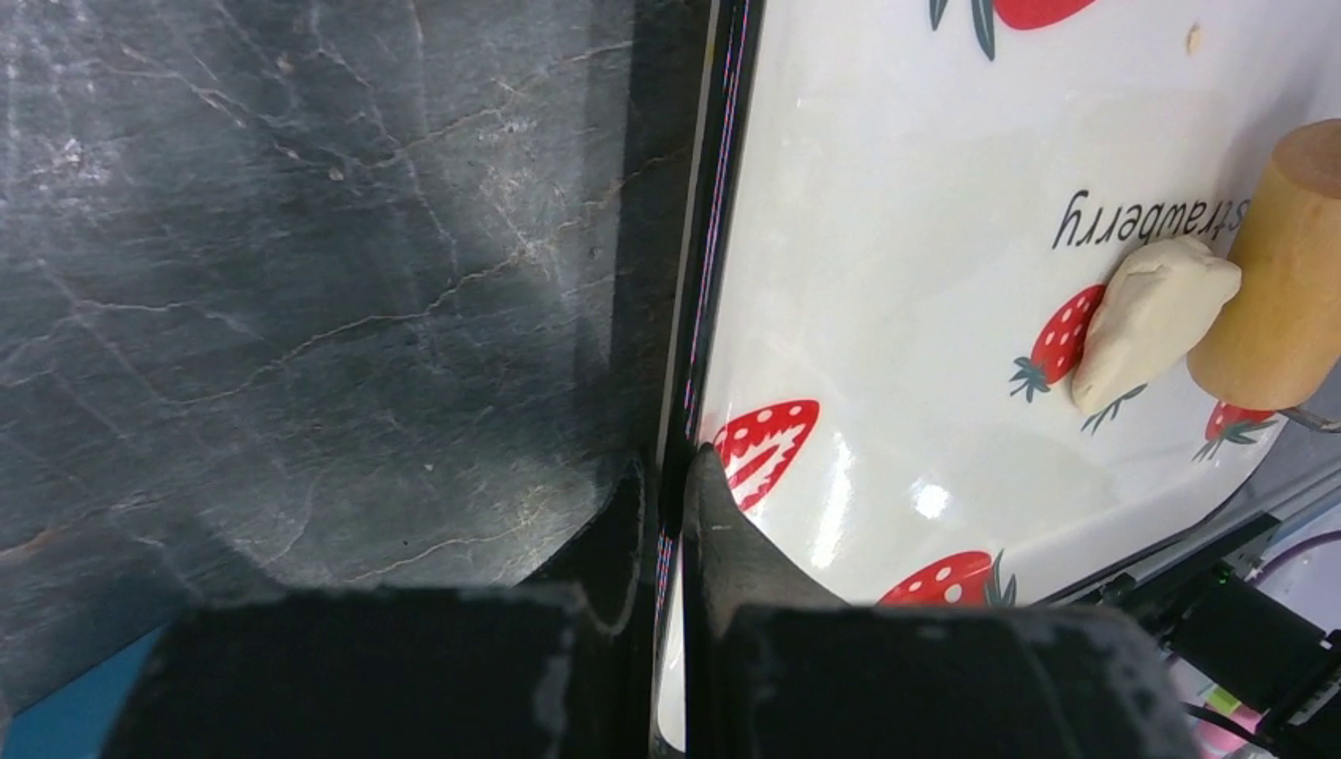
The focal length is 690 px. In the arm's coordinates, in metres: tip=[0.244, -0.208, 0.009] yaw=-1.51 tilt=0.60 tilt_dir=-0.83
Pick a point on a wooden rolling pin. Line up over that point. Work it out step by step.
Wooden rolling pin: pixel (1269, 348)
Spot straight below the gripper: (661, 455)
Error right in the picture ≈ 0.200 m
Error up in the picture ≈ -0.008 m, after correcting for the viewing angle (in raw pixels, the point is above the landing spot)
Picture right, in the arm's axes = (cos(yaw), sin(yaw)) = (cos(-1.51), sin(-1.51)) = (0.061, -0.998)
Picture up, in the arm's axes = (-sin(yaw), cos(yaw)) = (0.998, 0.061)
Move = error right * picture right + error up * picture up = 0.200 * (0.061, -0.998) + (-0.008) * (0.998, 0.061) = (0.004, -0.200) m
Target = tip + move = (0.244, -0.208) + (0.004, -0.200) = (0.248, -0.408) m
Distance to move = sqrt(0.004^2 + (-0.200)^2) = 0.200 m
Lined up already (within 0.02 m)? 0.200 >= 0.02, so no
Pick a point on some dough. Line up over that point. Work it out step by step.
Dough: pixel (1171, 285)
Spot straight below the gripper: (661, 455)
Error right in the picture ≈ 0.162 m
Error up in the picture ≈ 0.014 m
Picture right, in the arm's axes = (cos(yaw), sin(yaw)) = (cos(-1.51), sin(-1.51)) = (0.061, -0.998)
Picture up, in the arm's axes = (-sin(yaw), cos(yaw)) = (0.998, 0.061)
Move = error right * picture right + error up * picture up = 0.162 * (0.061, -0.998) + 0.014 * (0.998, 0.061) = (0.024, -0.161) m
Target = tip + move = (0.244, -0.208) + (0.024, -0.161) = (0.268, -0.369) m
Distance to move = sqrt(0.024^2 + (-0.161)^2) = 0.163 m
Lined up already (within 0.02 m)? 0.163 >= 0.02, so no
